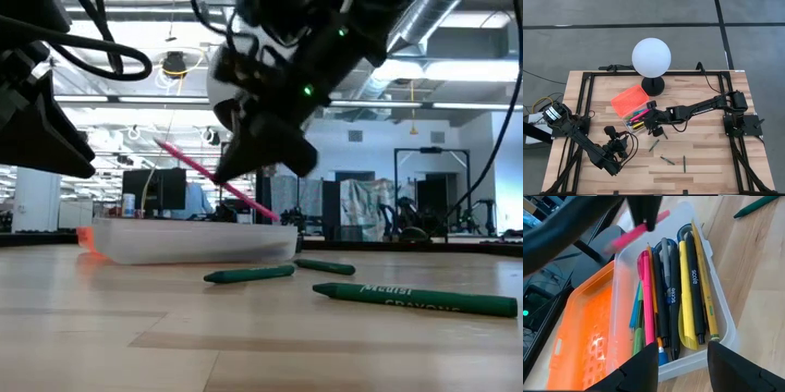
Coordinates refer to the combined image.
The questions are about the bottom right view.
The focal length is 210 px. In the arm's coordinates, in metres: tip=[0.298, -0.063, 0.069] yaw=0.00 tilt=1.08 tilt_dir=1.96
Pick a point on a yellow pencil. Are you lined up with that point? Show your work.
Yellow pencil: at (706, 288)
Spot straight below the gripper: (739, 389)
Offset right in the image ≈ -0.010 m
Offset up in the image ≈ 0.099 m
Image right, in the arm's axes = (cos(yaw), sin(yaw)) = (cos(0.00), sin(0.00)) = (1.000, 0.000)
Image up, in the arm's axes = (-sin(yaw), cos(yaw)) = (0.000, 1.000)
Move = offset right × image right + offset up × image up = -0.010 × (1.000, 0.000) + 0.099 × (0.000, 1.000) = (-0.010, 0.099) m
Target = tip + move = (0.298, -0.063) + (-0.010, 0.099) = (0.288, 0.036) m
Distance to move = √((-0.010)² + 0.099²) = 0.100 m
Lined up (within 0.02 m)? 0.100 ≥ 0.02, so no
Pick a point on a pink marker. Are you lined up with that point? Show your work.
Pink marker: at (647, 294)
Spot straight below the gripper: (739, 389)
Offset right in the image ≈ -0.078 m
Offset up in the image ≈ 0.116 m
Image right, in the arm's axes = (cos(yaw), sin(yaw)) = (cos(0.00), sin(0.00)) = (1.000, 0.000)
Image up, in the arm's axes = (-sin(yaw), cos(yaw)) = (0.000, 1.000)
Move = offset right × image right + offset up × image up = -0.078 × (1.000, 0.000) + 0.116 × (0.000, 1.000) = (-0.078, 0.116) m
Target = tip + move = (0.298, -0.063) + (-0.078, 0.116) = (0.220, 0.053) m
Distance to move = √((-0.078)² + 0.116²) = 0.140 m
Lined up (within 0.02 m)? 0.140 ≥ 0.02, so no
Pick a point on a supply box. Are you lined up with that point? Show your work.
Supply box: at (725, 320)
Spot straight below the gripper: (739, 389)
Offset right in the image ≈ 0.010 m (measured parallel to the ground, though from here the point appears left of the landing spot)
Offset up in the image ≈ 0.042 m
Image right, in the arm's axes = (cos(yaw), sin(yaw)) = (cos(0.00), sin(0.00)) = (1.000, 0.000)
Image up, in the arm's axes = (-sin(yaw), cos(yaw)) = (0.000, 1.000)
Move = offset right × image right + offset up × image up = 0.010 × (1.000, 0.000) + 0.042 × (0.000, 1.000) = (0.010, 0.042) m
Target = tip + move = (0.298, -0.063) + (0.010, 0.042) = (0.308, -0.021) m
Distance to move = √(0.010² + 0.042²) = 0.043 m
Lined up (within 0.02 m)? 0.043 ≥ 0.02, so no
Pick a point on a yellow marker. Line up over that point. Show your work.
Yellow marker: at (687, 294)
Spot straight below the gripper: (739, 389)
Offset right in the image ≈ -0.029 m
Offset up in the image ≈ 0.098 m
Image right, in the arm's axes = (cos(yaw), sin(yaw)) = (cos(0.00), sin(0.00)) = (1.000, 0.000)
Image up, in the arm's axes = (-sin(yaw), cos(yaw)) = (0.000, 1.000)
Move = offset right × image right + offset up × image up = -0.029 × (1.000, 0.000) + 0.098 × (0.000, 1.000) = (-0.029, 0.098) m
Target = tip + move = (0.298, -0.063) + (-0.029, 0.098) = (0.269, 0.035) m
Distance to move = √((-0.029)² + 0.098²) = 0.102 m
Lined up already (within 0.02 m)? 0.102 ≥ 0.02, so no
